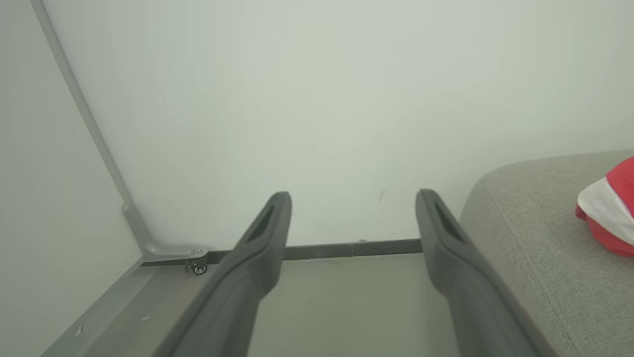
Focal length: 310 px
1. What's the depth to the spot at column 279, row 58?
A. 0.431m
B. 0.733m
B.
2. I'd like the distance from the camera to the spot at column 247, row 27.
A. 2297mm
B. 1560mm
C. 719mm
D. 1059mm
C.
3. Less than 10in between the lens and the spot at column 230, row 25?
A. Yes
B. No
B.
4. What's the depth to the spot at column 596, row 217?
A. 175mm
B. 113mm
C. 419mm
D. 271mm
D.
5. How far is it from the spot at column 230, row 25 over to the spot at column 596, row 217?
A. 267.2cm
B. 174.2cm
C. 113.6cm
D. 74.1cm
D.
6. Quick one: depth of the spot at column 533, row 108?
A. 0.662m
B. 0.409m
A.
